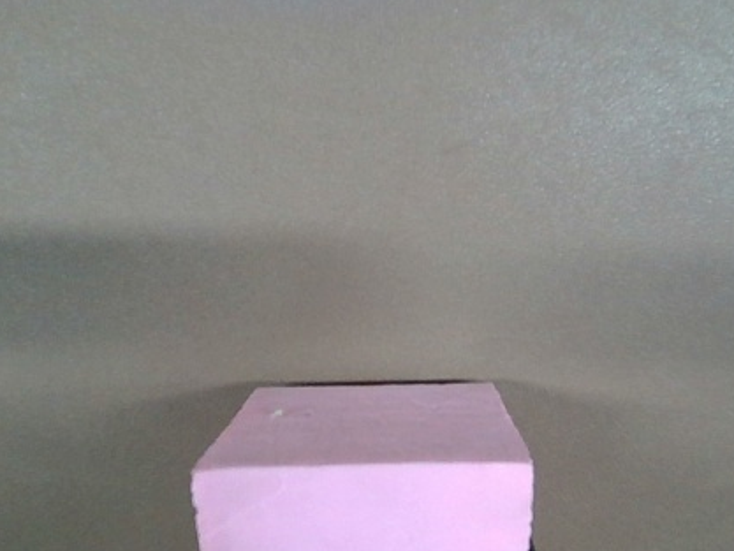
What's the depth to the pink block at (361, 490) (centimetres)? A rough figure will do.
12
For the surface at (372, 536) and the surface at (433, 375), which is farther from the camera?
surface at (433, 375)
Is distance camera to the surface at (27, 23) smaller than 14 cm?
No.
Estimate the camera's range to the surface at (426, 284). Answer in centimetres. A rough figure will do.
18
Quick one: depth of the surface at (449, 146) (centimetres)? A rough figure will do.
18
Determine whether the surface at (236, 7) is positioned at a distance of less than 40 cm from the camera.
Yes.
